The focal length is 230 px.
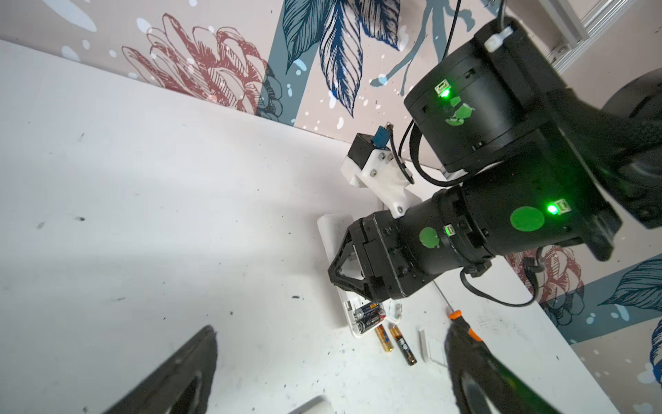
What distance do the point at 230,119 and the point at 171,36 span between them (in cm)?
14.4

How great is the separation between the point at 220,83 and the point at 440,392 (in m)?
0.572

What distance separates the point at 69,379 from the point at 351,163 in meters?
0.265

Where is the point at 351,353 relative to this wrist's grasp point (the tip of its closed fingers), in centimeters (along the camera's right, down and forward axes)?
(2.5, 10.5, 16.3)

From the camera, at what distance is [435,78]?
14.1 centimetres

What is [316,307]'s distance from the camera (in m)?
0.271

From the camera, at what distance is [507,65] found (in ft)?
0.421

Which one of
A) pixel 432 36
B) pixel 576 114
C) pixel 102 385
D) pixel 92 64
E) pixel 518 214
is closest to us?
pixel 576 114

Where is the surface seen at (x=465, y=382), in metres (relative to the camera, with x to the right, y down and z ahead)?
(0.048, 0.059, 0.082)

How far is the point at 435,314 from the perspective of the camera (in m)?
0.355

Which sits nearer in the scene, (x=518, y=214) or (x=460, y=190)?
(x=518, y=214)

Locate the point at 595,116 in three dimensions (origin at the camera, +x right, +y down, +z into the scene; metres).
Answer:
(0.130, -0.039, 0.113)

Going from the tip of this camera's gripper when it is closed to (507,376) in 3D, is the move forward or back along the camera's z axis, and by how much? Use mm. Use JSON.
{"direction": "back", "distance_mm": 28}

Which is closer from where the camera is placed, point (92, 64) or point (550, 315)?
point (92, 64)

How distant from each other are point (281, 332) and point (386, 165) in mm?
190

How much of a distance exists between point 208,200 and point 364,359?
0.257 meters

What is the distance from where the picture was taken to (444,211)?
0.170 m

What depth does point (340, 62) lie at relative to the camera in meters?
0.487

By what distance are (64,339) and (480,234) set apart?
0.300m

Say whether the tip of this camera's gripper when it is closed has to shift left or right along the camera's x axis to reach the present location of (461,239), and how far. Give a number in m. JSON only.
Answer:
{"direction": "right", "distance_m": 0.092}

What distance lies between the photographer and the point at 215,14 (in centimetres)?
37.8

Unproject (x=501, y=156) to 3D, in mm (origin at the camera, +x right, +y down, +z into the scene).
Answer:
(100, -25, 135)

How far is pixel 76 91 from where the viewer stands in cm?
30.3

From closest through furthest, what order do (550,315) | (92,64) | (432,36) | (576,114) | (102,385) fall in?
(576,114)
(102,385)
(92,64)
(432,36)
(550,315)

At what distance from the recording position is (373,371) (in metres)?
0.257

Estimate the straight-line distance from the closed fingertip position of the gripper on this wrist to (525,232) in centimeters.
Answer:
12.9

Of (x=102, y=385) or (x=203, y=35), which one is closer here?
(x=102, y=385)
